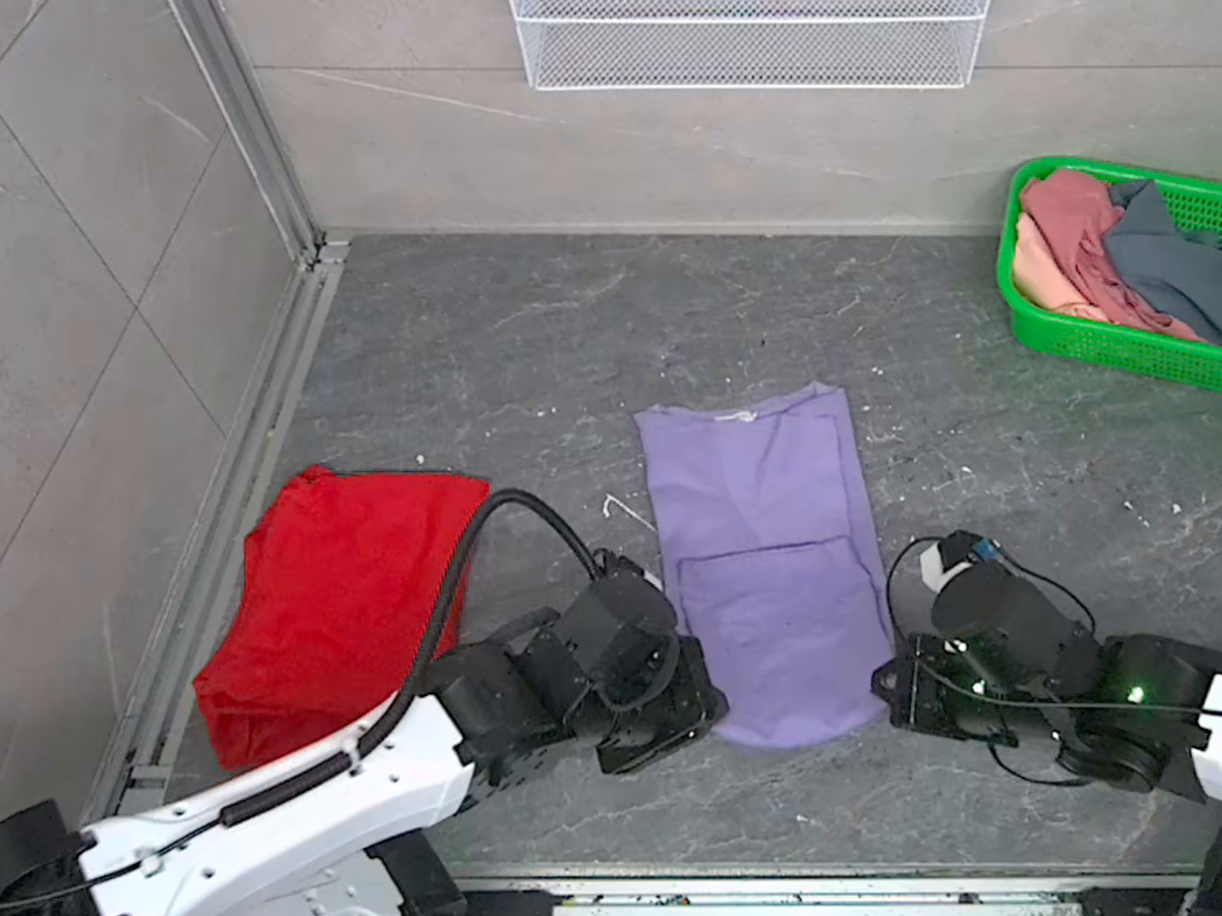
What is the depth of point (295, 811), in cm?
48.6
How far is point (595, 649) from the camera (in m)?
0.61
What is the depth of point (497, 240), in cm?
122.9
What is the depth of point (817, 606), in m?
0.93
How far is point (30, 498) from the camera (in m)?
0.80
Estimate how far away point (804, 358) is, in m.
1.11
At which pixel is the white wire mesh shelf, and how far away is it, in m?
(591, 11), 0.895 m
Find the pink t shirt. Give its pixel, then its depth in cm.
(1062, 258), 106.0 cm
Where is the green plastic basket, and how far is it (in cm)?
(1161, 279), 105.8 cm
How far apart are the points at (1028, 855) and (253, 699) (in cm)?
65.7
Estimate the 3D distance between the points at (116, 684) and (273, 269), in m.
0.50
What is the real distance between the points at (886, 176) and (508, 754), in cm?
82.2
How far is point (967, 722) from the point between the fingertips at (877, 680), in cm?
12.3
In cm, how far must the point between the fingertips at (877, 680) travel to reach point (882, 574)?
14.5
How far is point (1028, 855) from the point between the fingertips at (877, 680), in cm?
18.3
